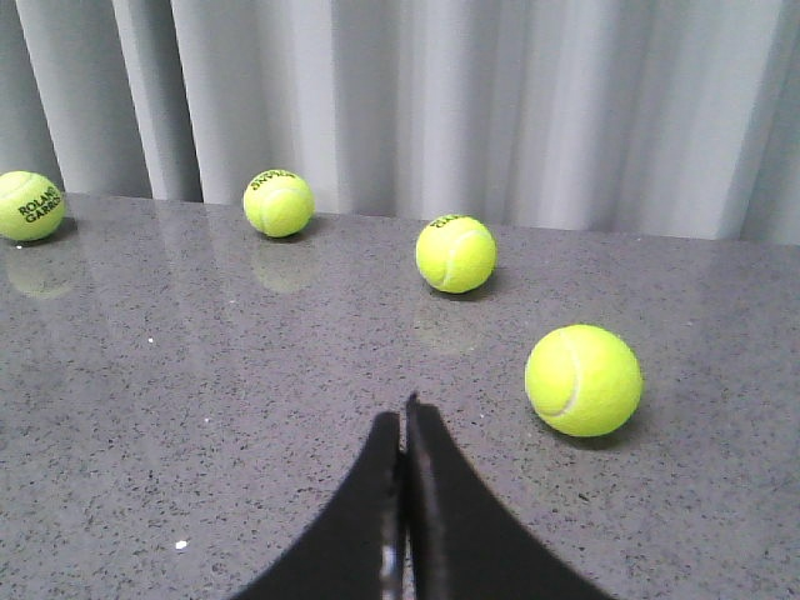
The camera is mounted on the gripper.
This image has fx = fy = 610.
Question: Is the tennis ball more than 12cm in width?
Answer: No

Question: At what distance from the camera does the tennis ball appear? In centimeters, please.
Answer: 34.2cm

